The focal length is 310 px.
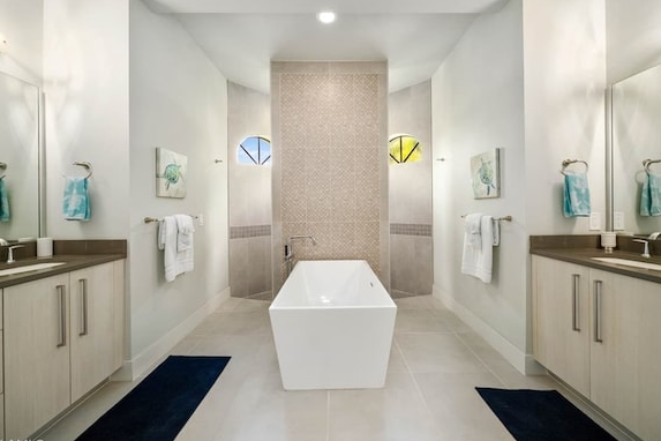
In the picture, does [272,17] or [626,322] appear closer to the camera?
[626,322]

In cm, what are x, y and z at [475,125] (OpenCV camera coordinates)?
(141, -92, 294)

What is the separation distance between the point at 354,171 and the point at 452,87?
1.47 m

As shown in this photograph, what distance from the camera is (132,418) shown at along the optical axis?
1851 mm

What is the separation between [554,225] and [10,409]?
3.32 metres

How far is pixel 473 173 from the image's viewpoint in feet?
9.60

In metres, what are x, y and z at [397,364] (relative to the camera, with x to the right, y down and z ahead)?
(0.53, 1.12, 2.44)

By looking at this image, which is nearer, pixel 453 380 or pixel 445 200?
pixel 453 380

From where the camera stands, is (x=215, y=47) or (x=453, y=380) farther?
(x=215, y=47)

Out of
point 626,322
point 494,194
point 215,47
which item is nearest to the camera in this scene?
point 626,322

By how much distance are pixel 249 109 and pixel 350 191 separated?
201 cm

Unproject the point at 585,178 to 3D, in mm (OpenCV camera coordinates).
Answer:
(1818, -302, 2161)

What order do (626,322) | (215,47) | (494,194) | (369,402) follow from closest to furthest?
(626,322) < (369,402) < (494,194) < (215,47)

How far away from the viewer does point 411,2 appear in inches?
93.0

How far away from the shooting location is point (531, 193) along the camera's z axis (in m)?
2.24

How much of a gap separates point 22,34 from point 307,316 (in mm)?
2695

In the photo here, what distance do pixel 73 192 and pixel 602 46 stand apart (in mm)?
3978

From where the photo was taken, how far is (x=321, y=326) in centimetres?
198

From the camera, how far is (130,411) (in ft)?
6.28

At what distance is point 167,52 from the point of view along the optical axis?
8.81 feet

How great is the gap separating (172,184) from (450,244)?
120 inches

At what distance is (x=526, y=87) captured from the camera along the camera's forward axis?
222cm

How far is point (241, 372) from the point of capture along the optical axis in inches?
92.4
